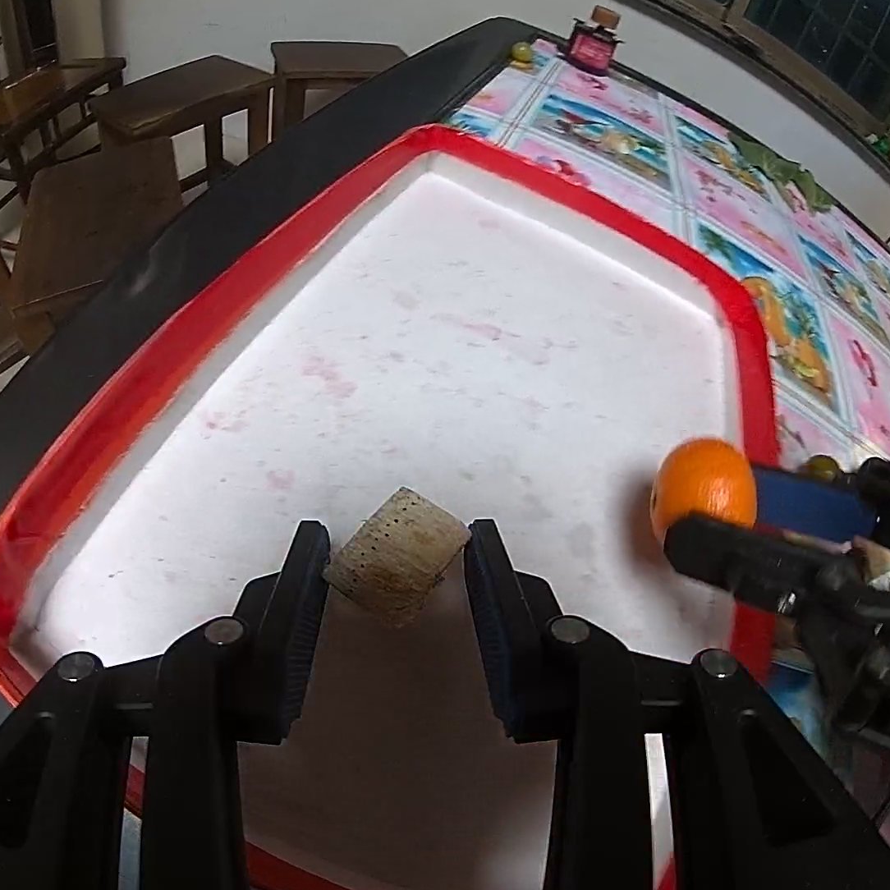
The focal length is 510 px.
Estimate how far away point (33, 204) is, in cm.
60.5
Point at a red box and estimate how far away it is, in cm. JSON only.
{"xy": [594, 41], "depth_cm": 45.7}
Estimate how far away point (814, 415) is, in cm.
22.8
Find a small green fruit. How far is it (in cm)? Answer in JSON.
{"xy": [520, 53], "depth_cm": 44.2}
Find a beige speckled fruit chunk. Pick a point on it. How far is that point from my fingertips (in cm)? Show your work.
Where the fingertips would meet: pixel (394, 536), depth: about 13.1 cm
Beige speckled fruit chunk: pixel (401, 554), depth: about 10.4 cm
Forward = object depth - fingertip depth = 10.4 - 13.1 = -2.7 cm
Right of the fingertips: about 0.1 cm
Down from the fingertips: about -0.3 cm
Distance = sqrt(forward^2 + right^2 + down^2) = sqrt((-2.7)^2 + 0.1^2 + (-0.3)^2) = 2.7 cm
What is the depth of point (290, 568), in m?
0.100
